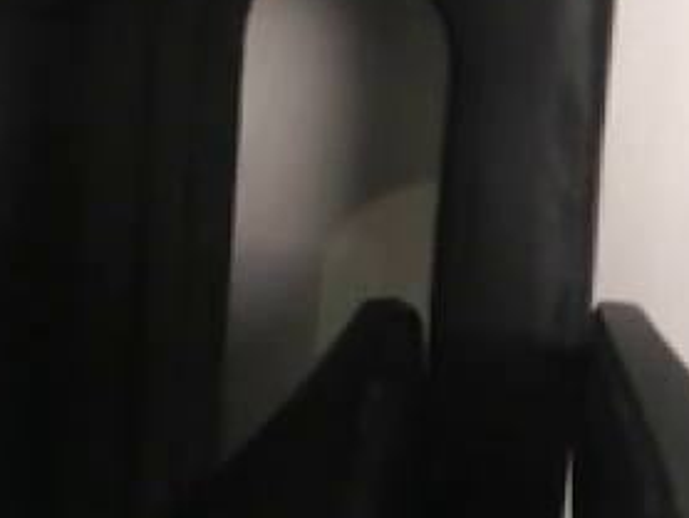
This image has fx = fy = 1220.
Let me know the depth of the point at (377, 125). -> 137 millimeters
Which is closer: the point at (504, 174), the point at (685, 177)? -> the point at (504, 174)
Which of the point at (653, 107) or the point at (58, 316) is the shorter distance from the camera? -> the point at (58, 316)
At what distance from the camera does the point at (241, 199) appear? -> 140 millimeters
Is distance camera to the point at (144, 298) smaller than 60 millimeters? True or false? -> false
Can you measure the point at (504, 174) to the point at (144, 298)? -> 40 millimeters
